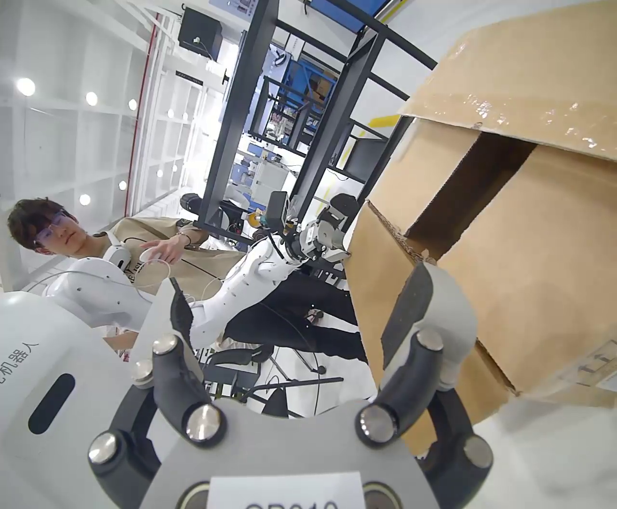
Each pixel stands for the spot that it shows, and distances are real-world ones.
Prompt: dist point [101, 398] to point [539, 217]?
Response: 0.473 m

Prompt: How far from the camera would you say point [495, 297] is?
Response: 0.157 m

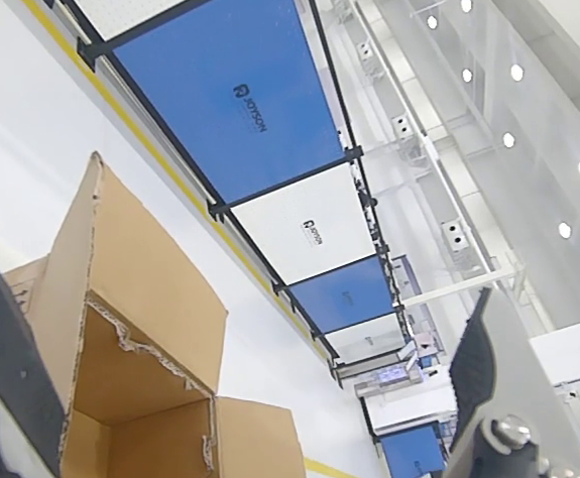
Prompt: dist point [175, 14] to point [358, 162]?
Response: 1.468 m

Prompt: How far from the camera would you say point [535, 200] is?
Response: 6.486 m

